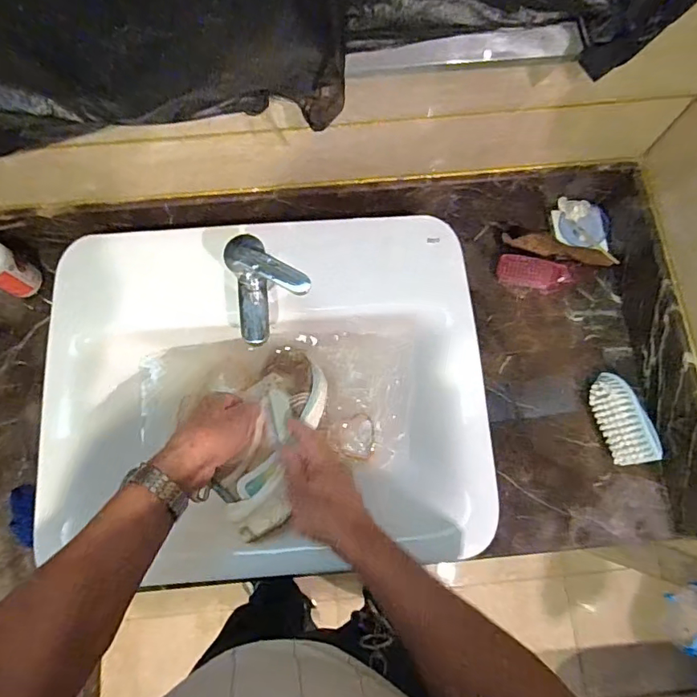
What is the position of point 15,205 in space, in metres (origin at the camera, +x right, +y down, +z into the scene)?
(-0.494, -0.213, 0.729)

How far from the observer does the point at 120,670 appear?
1.277 meters

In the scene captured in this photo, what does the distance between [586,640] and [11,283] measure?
4.917 feet

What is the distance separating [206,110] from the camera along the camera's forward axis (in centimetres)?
47.8

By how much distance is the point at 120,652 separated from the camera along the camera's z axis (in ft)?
4.234

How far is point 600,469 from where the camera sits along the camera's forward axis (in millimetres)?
704

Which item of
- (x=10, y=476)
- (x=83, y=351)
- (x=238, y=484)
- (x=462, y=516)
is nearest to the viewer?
(x=238, y=484)

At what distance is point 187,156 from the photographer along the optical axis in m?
0.640

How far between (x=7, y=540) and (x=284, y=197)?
25.06 inches

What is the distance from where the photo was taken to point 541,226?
79.7 centimetres

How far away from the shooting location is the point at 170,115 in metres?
0.465

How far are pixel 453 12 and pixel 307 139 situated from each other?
0.818 ft

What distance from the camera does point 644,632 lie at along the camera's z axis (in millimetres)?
1229

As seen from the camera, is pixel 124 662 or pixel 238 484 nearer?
pixel 238 484

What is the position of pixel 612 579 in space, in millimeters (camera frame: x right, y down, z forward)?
(676, 591, 1257)

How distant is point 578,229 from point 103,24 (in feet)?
2.270

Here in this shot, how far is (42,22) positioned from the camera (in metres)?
0.406

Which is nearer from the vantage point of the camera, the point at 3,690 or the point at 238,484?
the point at 3,690

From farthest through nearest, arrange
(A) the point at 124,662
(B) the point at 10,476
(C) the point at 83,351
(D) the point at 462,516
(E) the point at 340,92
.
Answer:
(A) the point at 124,662 → (B) the point at 10,476 → (C) the point at 83,351 → (D) the point at 462,516 → (E) the point at 340,92

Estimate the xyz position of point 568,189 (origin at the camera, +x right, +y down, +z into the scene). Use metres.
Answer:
(0.337, -0.243, 0.752)

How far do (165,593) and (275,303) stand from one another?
1.079m

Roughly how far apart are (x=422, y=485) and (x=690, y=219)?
482 millimetres

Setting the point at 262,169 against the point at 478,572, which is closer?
the point at 262,169
